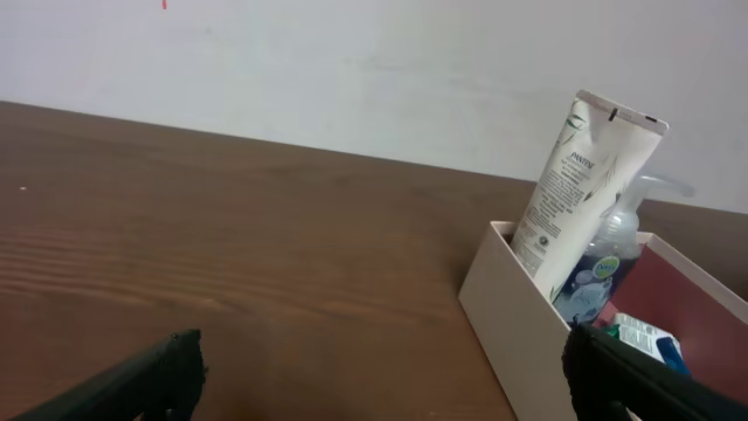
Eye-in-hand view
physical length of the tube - 0.13 meters
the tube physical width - 0.05 meters
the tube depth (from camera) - 0.25 meters
